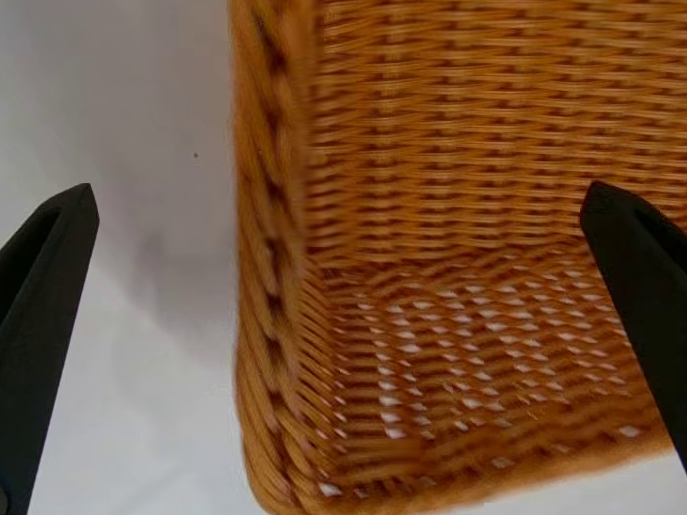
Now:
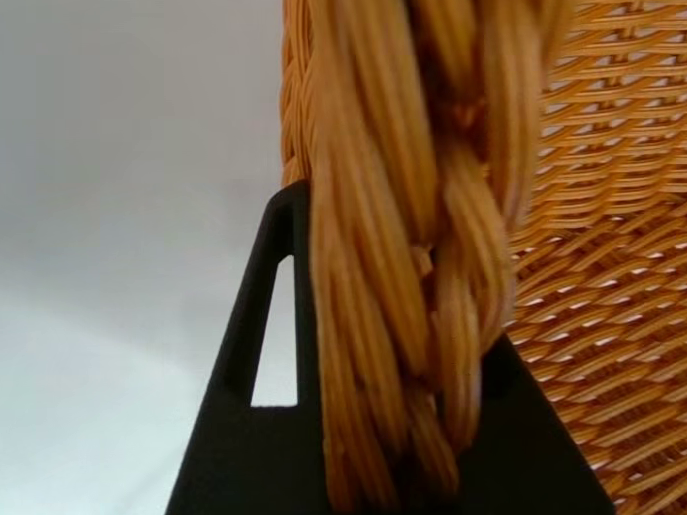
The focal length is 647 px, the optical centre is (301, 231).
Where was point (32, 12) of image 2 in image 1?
[214, 226]
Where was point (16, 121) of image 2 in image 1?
[165, 294]
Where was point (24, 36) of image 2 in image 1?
[200, 240]
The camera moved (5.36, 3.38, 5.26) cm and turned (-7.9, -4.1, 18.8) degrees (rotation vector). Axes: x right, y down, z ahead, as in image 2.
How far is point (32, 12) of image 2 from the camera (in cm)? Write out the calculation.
Match in image 1: (214, 226)
Lens distortion: small
With the camera's turn undone = (214, 226) rotated by (7.9, 4.1, -18.8) degrees = (248, 159)
Shift in x = 248 - 32 = 216 px
Pixels from centre = 248 - 301 = -53 px
Depth = (focal length * move right - pixels from centre * move ahead) / shift = (647 * 5.36 - (-53) * 5.26) / 216 = (3467.92 - (-278.78)) / 216 = 3746.7 / 216 = 17.3 cm
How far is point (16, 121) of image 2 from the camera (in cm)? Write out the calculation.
Match in image 1: (165, 294)
Lens distortion: small
With the camera's turn undone = (165, 294) rotated by (7.9, 4.1, -18.8) degrees = (225, 238)
Shift in x = 225 - 16 = 209 px
Pixels from centre = 225 - 301 = -76 px
Depth = (focal length * move right - pixels from centre * move ahead) / shift = (647 * 5.36 - (-76) * 5.26) / 209 = (3467.92 - (-399.76)) / 209 = 3867.68 / 209 = 18.5 cm
